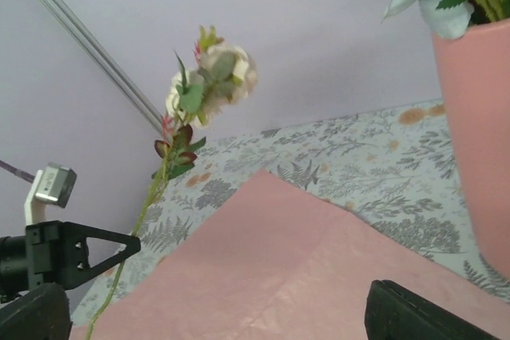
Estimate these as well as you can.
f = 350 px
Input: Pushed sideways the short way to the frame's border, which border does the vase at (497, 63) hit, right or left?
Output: Right
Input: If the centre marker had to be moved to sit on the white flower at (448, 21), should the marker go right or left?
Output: Right
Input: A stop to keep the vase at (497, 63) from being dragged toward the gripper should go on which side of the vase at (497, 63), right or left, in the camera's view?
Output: Left
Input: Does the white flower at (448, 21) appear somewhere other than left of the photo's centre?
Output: Yes
